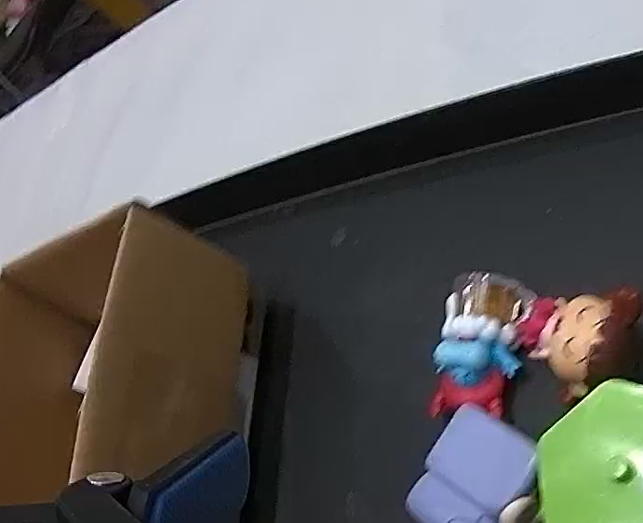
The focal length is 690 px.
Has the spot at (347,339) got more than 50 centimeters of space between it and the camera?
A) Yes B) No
B
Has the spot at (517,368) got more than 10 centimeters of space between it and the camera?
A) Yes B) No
A
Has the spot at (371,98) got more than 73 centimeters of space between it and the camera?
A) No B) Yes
A
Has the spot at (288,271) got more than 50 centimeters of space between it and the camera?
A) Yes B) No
B
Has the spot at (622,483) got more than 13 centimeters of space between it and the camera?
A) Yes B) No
A
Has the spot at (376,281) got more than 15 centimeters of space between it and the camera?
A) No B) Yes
B
